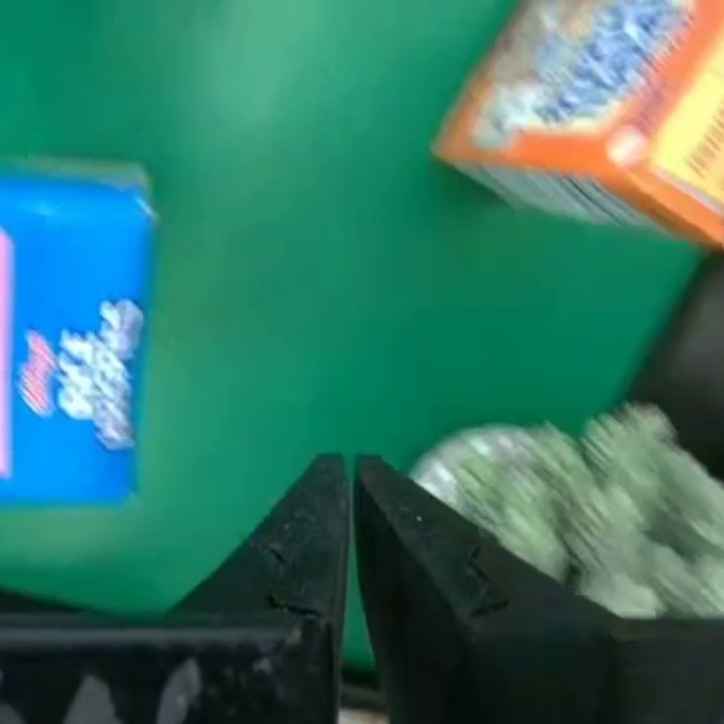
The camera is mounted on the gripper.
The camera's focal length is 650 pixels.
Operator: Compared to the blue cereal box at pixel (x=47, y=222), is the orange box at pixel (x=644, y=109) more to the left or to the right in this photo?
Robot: Right
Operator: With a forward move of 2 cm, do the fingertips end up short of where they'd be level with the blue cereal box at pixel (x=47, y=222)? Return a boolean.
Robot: True
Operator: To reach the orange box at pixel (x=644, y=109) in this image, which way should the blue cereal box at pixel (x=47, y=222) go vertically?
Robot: Up
